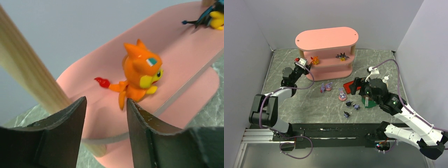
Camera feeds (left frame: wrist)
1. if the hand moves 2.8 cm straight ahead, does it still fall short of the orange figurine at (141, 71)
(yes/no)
No.
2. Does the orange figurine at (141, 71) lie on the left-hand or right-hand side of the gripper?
right
